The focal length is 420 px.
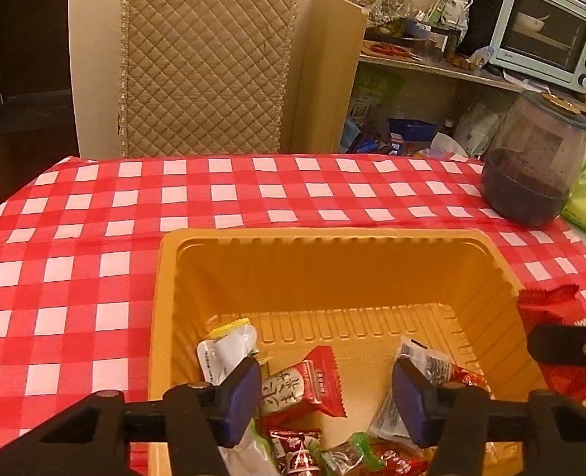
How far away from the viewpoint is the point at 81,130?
121.1 cm

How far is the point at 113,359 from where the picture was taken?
0.905ft

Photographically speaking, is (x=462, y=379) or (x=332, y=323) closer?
(x=462, y=379)

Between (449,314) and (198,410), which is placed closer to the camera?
(198,410)

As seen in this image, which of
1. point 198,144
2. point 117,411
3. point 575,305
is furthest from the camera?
point 198,144

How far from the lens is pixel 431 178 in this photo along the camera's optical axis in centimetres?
54.0

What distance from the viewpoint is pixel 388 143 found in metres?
1.161

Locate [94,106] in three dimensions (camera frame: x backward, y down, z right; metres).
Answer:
(-1.168, -0.421, -0.632)

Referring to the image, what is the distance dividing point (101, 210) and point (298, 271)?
0.231 meters

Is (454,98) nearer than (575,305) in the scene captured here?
No

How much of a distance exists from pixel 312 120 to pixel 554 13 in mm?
819

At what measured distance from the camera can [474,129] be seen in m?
1.230

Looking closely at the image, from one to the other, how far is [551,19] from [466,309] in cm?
112.1

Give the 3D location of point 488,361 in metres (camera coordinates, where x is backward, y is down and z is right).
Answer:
(-0.301, 0.100, 0.158)

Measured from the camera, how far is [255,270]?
314mm

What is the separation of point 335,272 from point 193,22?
0.831 metres

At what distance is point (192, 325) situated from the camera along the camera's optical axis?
11.01 inches

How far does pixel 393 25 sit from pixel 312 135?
389mm

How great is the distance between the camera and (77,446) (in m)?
0.065

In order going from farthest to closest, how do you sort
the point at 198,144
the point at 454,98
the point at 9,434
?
the point at 454,98 > the point at 198,144 > the point at 9,434

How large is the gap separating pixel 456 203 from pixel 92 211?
0.431m

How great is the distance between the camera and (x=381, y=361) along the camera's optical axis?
0.304 meters

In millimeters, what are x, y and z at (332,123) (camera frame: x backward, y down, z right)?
(-1018, -289, 97)
